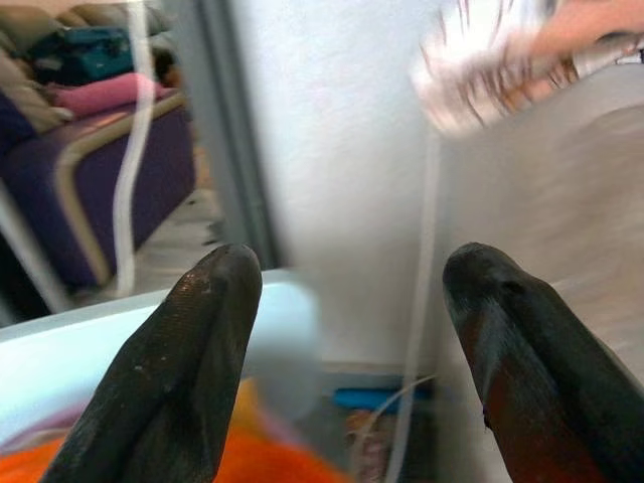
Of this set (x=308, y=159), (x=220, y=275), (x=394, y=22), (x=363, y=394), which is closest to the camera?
(x=220, y=275)

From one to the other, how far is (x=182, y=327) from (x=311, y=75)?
594mm

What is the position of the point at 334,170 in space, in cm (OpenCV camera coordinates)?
(1.6, -11.5, 67.7)

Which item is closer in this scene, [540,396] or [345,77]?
[540,396]

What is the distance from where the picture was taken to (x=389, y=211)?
68.3cm

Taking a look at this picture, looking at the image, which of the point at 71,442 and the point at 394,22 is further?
the point at 394,22

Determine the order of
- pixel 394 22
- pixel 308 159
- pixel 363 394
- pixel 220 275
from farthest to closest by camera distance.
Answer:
pixel 363 394, pixel 308 159, pixel 394 22, pixel 220 275

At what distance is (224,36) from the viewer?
56.8 cm

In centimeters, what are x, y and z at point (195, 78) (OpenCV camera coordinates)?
(-17.9, -22.3, 56.4)

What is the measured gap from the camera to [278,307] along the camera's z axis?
377mm

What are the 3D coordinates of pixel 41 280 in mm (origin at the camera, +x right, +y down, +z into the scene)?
(-673, 96, 964)

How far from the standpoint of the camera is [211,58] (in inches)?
22.19

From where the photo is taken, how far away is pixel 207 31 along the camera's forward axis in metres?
0.545

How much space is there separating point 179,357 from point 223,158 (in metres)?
0.608

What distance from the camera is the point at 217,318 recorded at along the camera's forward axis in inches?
2.73

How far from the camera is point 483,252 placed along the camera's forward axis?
0.094 m

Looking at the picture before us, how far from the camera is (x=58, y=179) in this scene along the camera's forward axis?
1.038m

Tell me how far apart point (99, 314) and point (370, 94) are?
1.497 ft

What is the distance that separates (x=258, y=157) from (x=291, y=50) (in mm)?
180

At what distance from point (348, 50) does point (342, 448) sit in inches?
29.76

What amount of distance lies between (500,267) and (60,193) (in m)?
1.204

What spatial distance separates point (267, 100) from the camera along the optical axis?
63.2 centimetres

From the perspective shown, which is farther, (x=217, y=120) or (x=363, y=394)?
(x=363, y=394)
